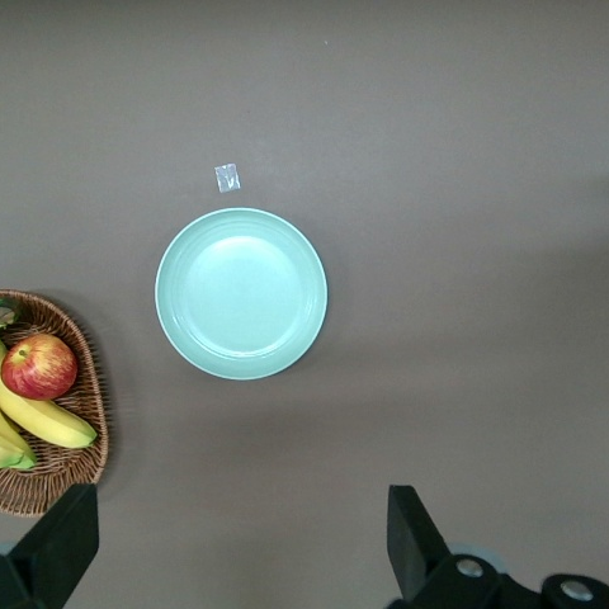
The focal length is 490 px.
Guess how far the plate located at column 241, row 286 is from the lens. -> 580 mm
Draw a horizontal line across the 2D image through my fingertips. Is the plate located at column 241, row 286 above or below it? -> above
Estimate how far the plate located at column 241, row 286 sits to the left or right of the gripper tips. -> left 30 mm
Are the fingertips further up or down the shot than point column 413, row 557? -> up
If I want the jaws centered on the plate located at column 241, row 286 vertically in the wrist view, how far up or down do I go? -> up 54 mm
